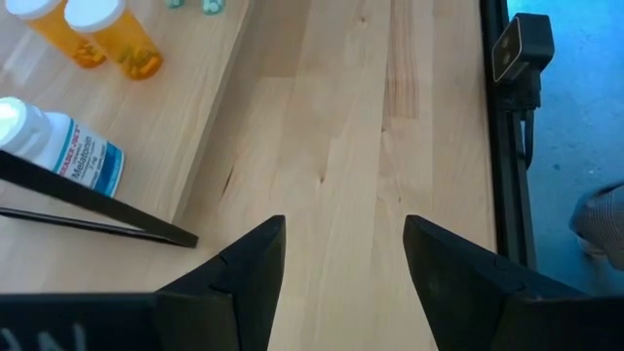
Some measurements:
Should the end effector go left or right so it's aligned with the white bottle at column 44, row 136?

The answer is left.

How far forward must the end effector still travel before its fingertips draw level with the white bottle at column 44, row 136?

94 mm in the pointing direction.

